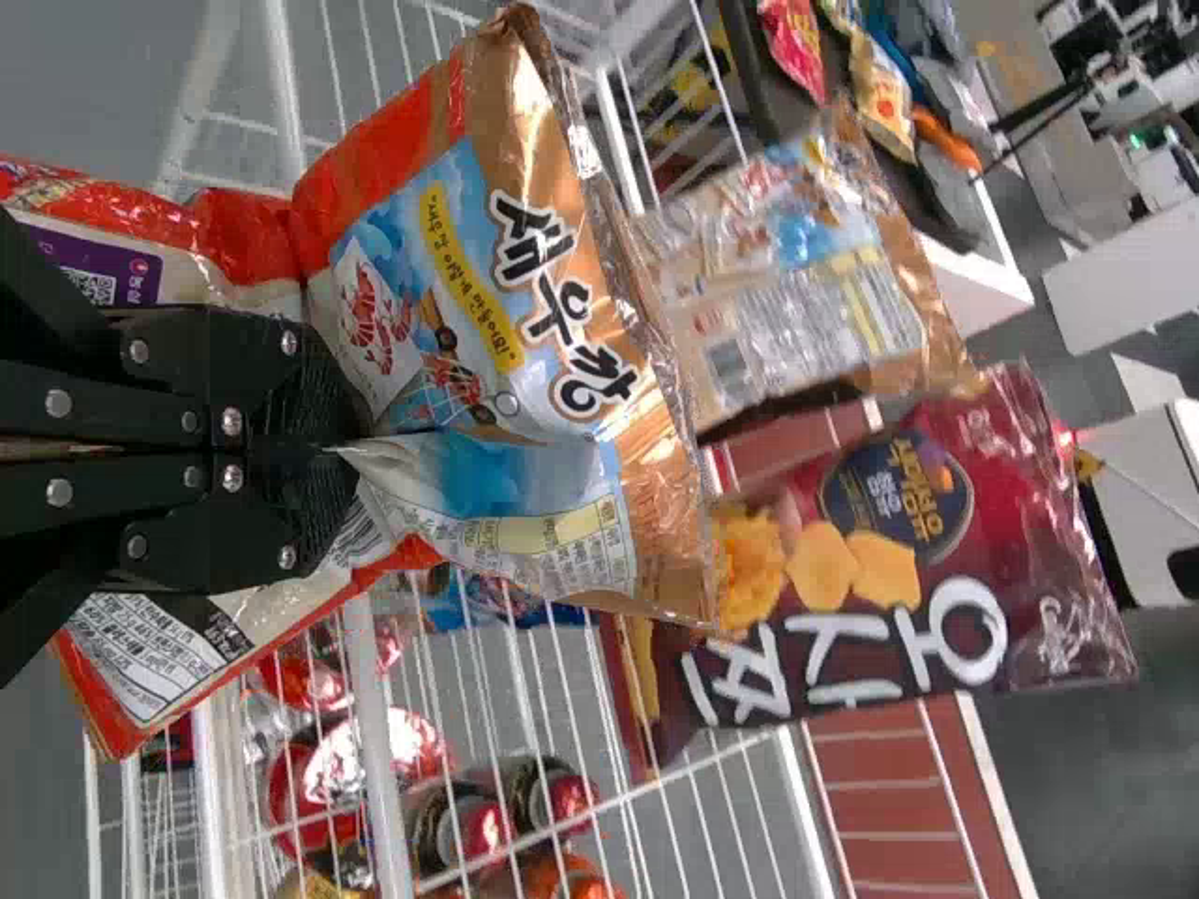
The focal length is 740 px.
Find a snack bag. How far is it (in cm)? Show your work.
Position in the image: (913, 562)
Opposite edges: (609, 671), (1081, 517)
Size in the image = √((1081 - 609)² + (671 - 517)²) = 496 px
Actual size ≈ 24.0 cm
Distance from the camera = focal length · actual size / size in the image = 740 · 24.0 / 496 = 35.8 cm
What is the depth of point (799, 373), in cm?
36.9
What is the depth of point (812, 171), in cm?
39.5
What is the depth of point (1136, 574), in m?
2.77
